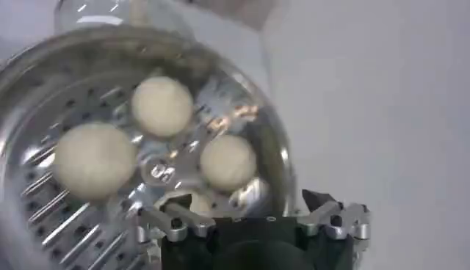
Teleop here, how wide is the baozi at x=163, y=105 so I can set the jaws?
That'd be about 0.070 meters.

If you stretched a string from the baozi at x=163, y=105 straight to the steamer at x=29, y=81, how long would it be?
Around 0.121 meters, point to point.

